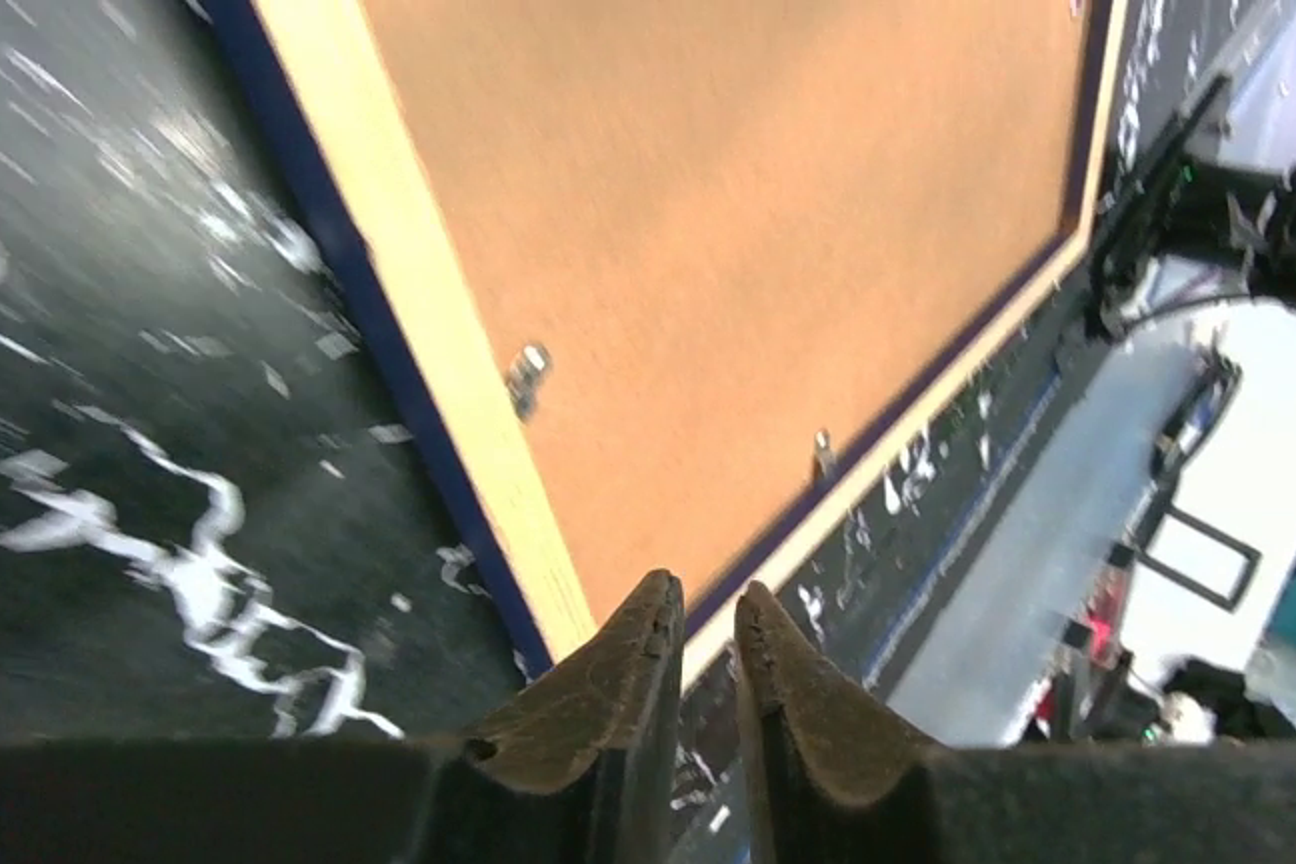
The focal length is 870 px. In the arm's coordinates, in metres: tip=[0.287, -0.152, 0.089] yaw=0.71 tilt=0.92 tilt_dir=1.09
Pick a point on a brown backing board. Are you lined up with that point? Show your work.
Brown backing board: pixel (713, 191)
Going straight down, the gripper lands at: (478, 469)
Offset right in the image ≈ 0.083 m
Offset up in the image ≈ 0.041 m
Image right, in the arm's axes = (cos(yaw), sin(yaw)) = (cos(0.71), sin(0.71)) = (0.758, 0.652)
Image up, in the arm's axes = (-sin(yaw), cos(yaw)) = (-0.652, 0.758)
Move = offset right × image right + offset up × image up = 0.083 × (0.758, 0.652) + 0.041 × (-0.652, 0.758) = (0.036, 0.085) m
Goal = tip + move = (0.287, -0.152) + (0.036, 0.085) = (0.323, -0.067) m
Length of the move = √(0.036² + 0.085²) = 0.092 m
Lined up (within 0.02 m)? 0.092 ≥ 0.02, so no
